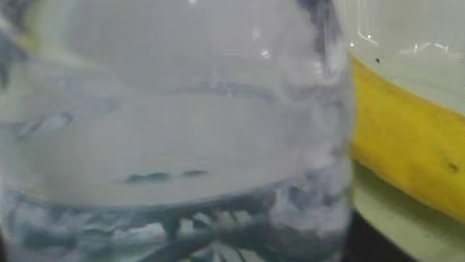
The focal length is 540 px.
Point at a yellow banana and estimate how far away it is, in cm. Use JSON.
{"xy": [461, 167], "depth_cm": 18.8}
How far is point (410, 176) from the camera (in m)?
0.201
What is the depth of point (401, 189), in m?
0.209
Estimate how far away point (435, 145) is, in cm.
19.6
